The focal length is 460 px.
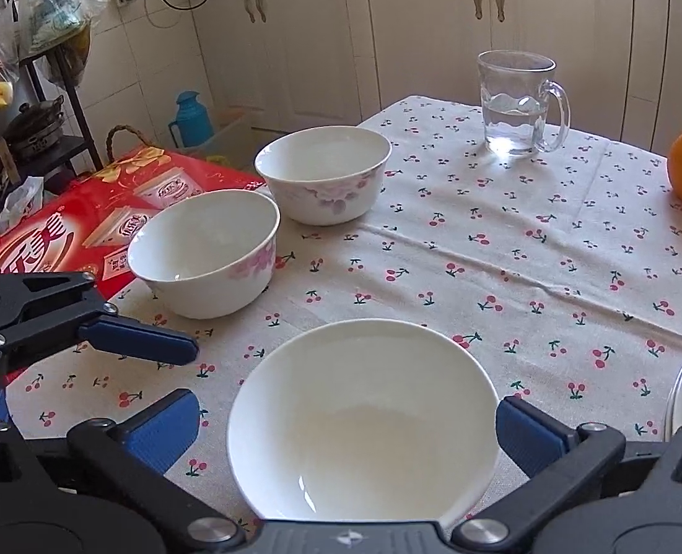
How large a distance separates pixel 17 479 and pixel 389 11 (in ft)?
4.485

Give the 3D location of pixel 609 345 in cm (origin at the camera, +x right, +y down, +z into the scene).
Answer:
(16.3, 4.1, 24.5)

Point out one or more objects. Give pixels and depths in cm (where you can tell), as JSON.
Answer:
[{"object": "table", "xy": [520, 262], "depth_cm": 31.4}, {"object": "glass mug", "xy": [517, 104]}]

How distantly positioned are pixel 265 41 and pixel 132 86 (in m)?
0.535

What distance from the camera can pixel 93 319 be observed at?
19.3 centimetres

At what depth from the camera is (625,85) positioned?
0.890 meters

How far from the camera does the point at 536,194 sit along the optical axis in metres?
0.378

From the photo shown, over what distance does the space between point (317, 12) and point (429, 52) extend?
0.401m

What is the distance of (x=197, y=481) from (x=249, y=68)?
1.690 m

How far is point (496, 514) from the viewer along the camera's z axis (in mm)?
59

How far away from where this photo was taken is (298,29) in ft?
4.514

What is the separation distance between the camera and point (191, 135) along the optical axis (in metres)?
1.572

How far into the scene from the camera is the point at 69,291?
199 millimetres

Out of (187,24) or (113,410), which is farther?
(187,24)

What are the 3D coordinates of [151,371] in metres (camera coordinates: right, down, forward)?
(-0.123, 0.061, 0.277)

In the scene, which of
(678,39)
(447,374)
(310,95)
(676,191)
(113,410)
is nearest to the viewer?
(447,374)

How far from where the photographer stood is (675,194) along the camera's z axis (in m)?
0.361

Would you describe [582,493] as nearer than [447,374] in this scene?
Yes
